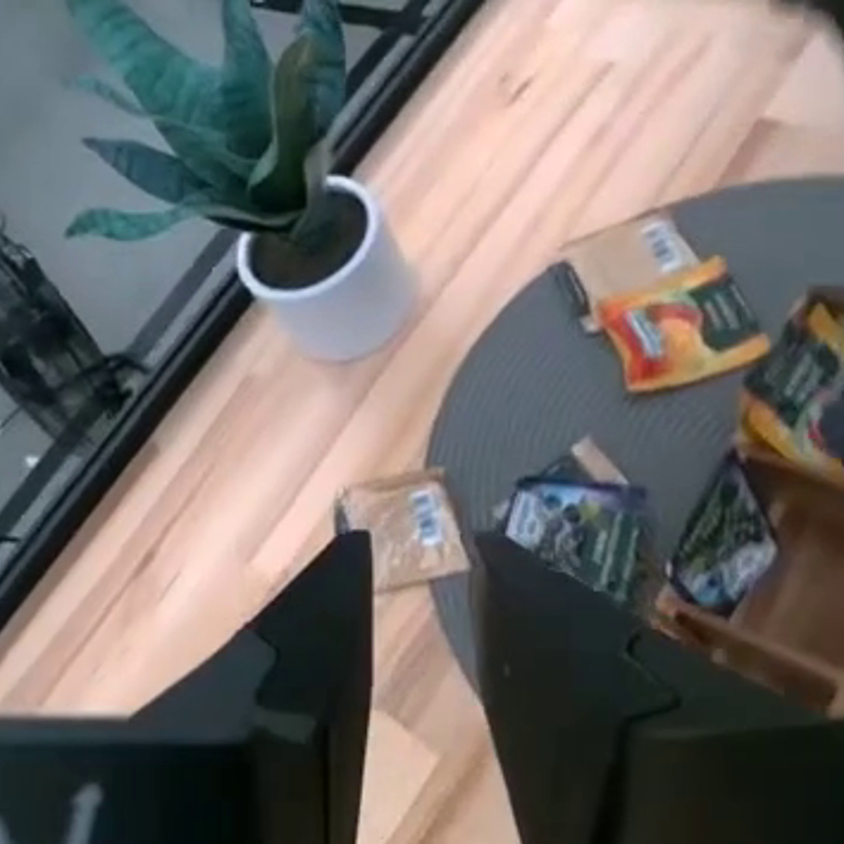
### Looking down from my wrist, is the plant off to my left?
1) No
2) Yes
2

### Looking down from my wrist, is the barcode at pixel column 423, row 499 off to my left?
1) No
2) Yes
1

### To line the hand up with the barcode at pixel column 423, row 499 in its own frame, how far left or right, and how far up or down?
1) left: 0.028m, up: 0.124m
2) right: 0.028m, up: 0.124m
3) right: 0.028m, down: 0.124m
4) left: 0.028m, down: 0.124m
3

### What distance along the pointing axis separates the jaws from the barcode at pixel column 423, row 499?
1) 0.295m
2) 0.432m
1

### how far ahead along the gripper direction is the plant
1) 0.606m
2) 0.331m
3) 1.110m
2

